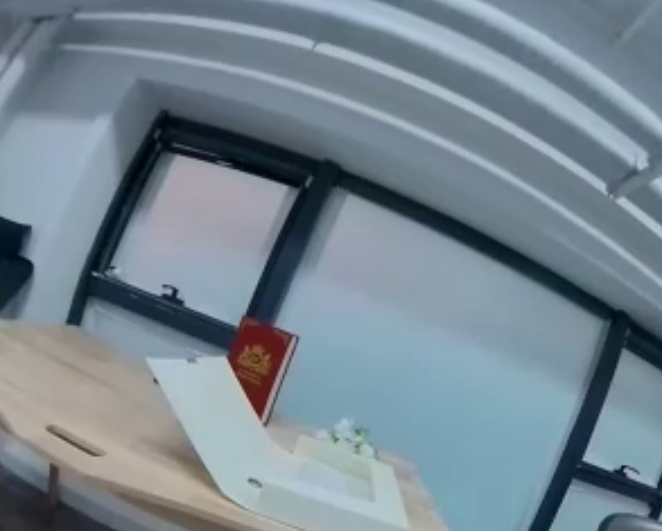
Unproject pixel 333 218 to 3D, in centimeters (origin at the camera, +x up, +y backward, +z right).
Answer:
(22.2, -166.7, 0.9)

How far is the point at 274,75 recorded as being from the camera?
4.841 feet

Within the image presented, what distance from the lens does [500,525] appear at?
1.255 m

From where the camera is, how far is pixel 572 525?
119.5 centimetres

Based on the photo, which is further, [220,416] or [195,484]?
[220,416]

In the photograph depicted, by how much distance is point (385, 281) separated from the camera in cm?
158.3

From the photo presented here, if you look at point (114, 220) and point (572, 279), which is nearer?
point (572, 279)

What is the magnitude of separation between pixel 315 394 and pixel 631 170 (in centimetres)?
158.3

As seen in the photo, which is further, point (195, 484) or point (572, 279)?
point (572, 279)

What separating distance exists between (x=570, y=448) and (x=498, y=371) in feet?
1.949

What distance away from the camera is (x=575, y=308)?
1.524m

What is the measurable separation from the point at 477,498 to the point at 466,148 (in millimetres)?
1636

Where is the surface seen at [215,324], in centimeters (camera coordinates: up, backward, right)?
(-24.1, -151.5, -51.4)

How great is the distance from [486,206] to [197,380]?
4.108ft

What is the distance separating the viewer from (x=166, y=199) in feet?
5.595

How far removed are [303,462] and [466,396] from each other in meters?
1.036

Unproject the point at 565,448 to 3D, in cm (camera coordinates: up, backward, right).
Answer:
(-87.9, -130.5, 120.0)

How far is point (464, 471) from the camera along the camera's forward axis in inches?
52.94

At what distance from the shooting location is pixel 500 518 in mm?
1265

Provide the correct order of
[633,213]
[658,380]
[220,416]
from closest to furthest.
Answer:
[220,416]
[633,213]
[658,380]

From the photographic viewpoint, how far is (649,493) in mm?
1171

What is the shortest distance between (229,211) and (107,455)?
1.336 m

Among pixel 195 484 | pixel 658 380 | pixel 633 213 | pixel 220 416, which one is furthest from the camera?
pixel 658 380
